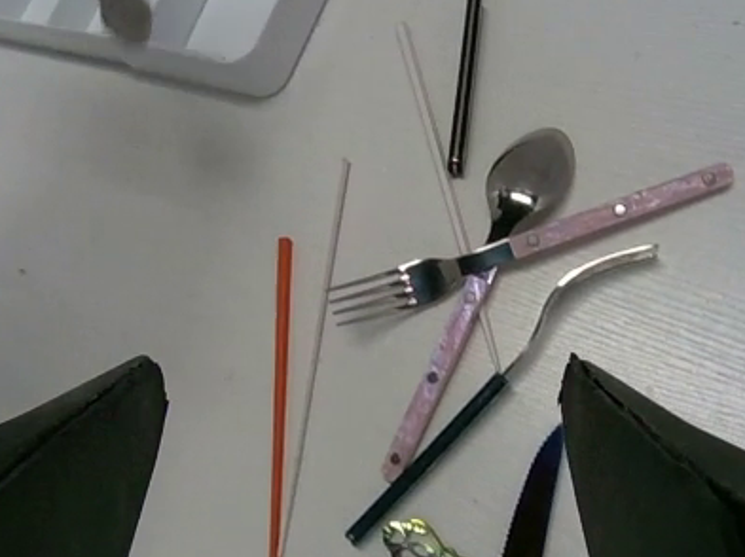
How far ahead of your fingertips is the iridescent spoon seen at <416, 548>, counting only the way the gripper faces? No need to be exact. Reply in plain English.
Roughly 6 centimetres.
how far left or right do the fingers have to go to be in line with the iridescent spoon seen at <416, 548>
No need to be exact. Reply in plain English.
Maybe 2 centimetres right.
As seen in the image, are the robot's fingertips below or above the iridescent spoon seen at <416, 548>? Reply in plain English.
The robot's fingertips appear above the iridescent spoon seen at <416, 548> in the image.
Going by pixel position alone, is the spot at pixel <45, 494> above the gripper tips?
No.
